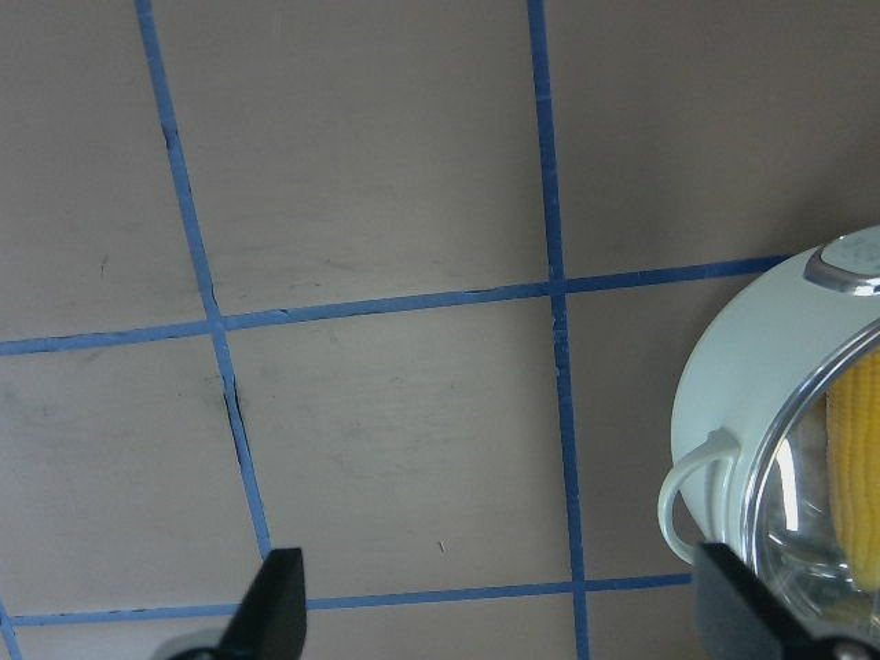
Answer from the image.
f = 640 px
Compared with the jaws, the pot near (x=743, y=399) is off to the right.
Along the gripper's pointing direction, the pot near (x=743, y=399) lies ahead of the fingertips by 6.7 inches.
